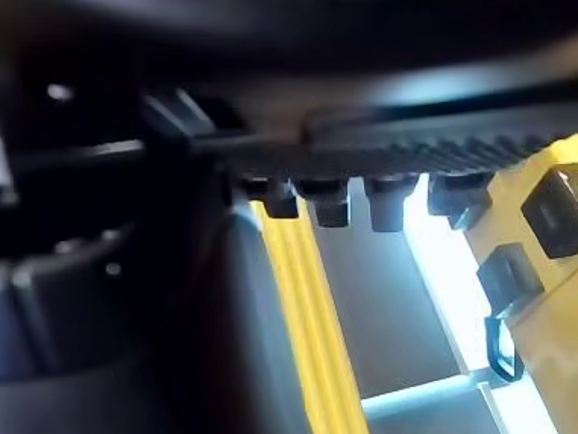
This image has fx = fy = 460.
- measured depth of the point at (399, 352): 105.4 cm.
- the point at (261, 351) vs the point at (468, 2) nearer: The point at (468, 2).
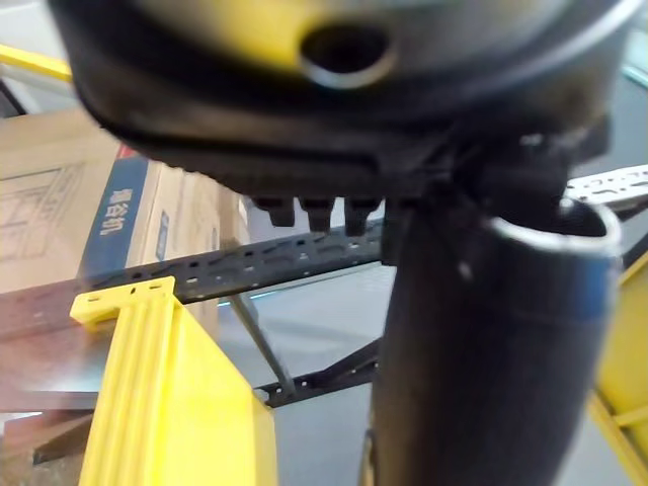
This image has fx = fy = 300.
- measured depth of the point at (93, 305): 28.4 cm.
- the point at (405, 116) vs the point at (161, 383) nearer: The point at (405, 116).
